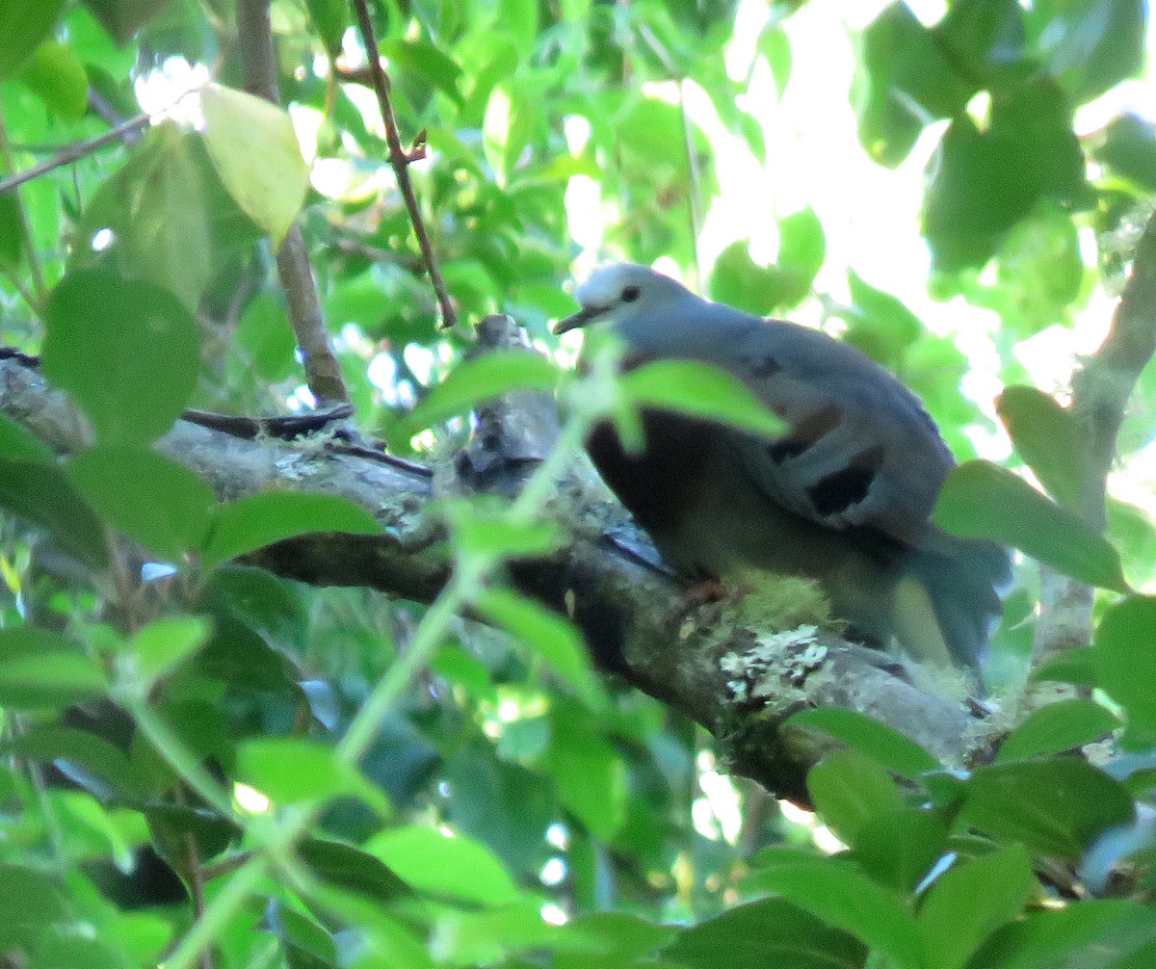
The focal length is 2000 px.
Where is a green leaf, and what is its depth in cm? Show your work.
Pixel: (1000, 173)
Edge pixels: (932, 261), (1064, 97)
Apparent span = √((1064 − 932)² + (261 − 97)²) = 211 px
True span ≈ 7.2 cm
Depth = focal length × true span / apparent span = 2000 × 7.2 / 211 = 68.2 cm
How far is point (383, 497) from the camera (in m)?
0.896
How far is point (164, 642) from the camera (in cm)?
50.2
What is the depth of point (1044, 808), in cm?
59.6
